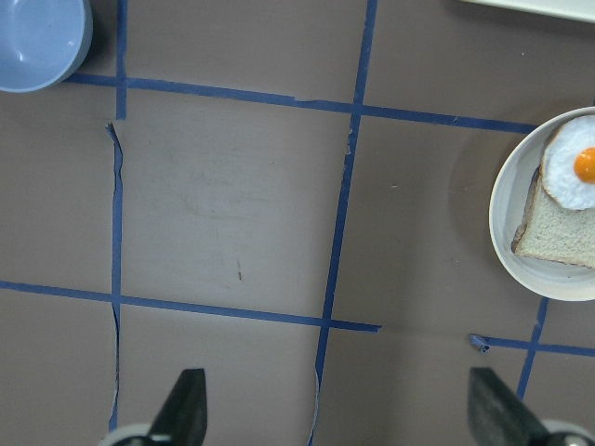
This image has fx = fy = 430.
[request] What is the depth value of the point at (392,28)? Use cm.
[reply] That's 41.7 cm.
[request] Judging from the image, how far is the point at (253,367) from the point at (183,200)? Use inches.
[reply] Looks like 8.3 in.
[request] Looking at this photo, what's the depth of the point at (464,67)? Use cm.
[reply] Estimated at 42.4 cm.
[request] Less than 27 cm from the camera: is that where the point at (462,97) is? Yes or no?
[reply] no
